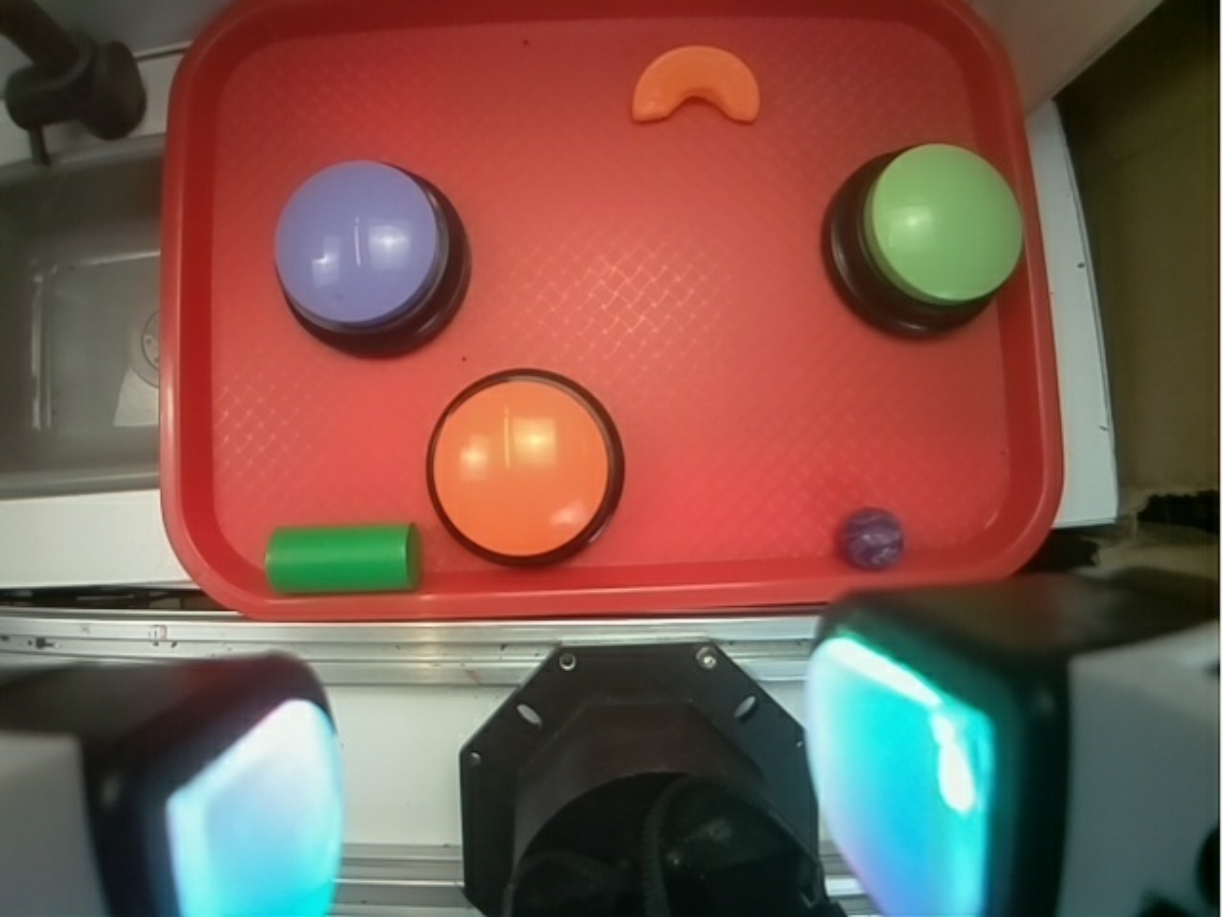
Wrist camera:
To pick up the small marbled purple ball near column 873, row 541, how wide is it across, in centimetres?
2.7 centimetres
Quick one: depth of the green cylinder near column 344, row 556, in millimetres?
267 millimetres
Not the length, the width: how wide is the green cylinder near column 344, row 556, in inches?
1.1 inches
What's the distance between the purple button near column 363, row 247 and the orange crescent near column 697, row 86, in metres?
0.173 metres
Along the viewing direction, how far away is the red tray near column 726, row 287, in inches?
11.5 inches
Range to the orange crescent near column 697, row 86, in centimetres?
28.9 centimetres
